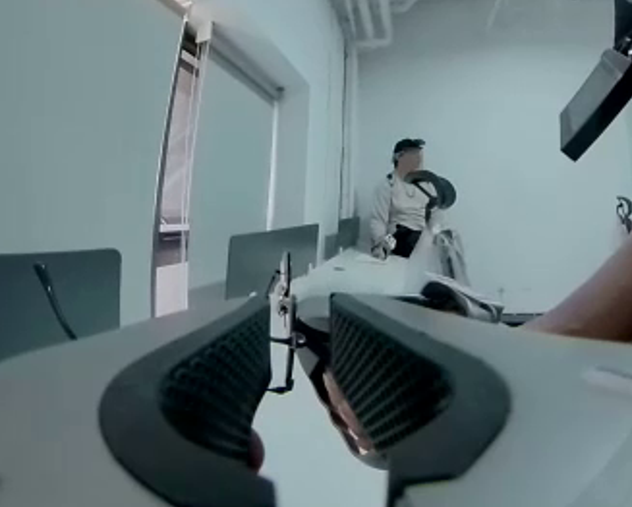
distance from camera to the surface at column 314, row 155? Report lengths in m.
Roughly 1.525 metres.

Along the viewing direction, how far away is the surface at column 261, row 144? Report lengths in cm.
Roughly 133.0 centimetres.

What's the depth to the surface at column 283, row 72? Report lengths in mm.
Roughly 1195 millimetres.

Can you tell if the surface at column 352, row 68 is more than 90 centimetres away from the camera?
Yes.

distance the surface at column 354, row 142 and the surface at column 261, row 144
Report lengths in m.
Roughly 1.053 metres.

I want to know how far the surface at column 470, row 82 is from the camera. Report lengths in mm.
Roughly 1841 millimetres.

